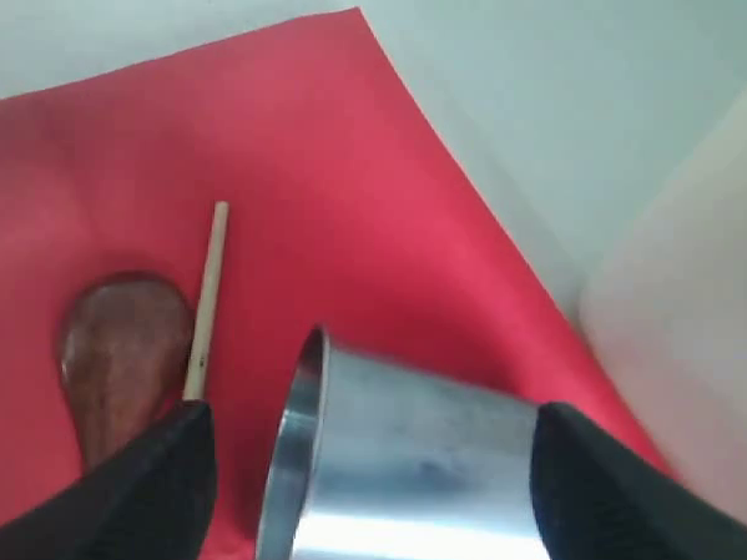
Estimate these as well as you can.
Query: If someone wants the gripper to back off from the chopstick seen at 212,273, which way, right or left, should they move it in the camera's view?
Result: right
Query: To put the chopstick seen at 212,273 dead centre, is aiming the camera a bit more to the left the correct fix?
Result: yes
